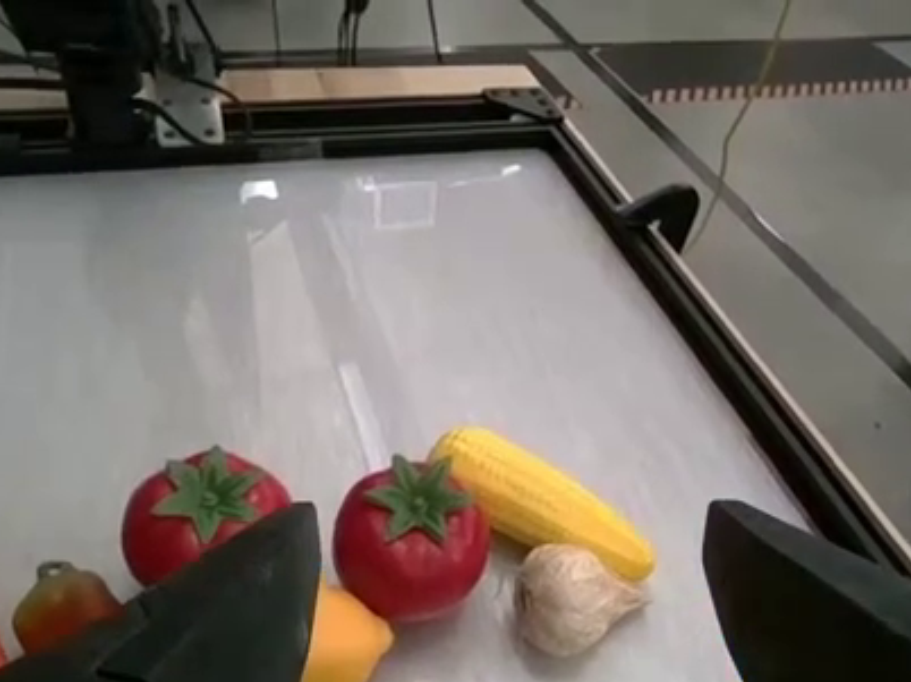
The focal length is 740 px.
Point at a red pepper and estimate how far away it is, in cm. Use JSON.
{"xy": [69, 601], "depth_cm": 29.7}
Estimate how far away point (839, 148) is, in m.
2.723
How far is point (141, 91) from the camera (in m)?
0.572
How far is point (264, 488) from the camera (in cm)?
31.7
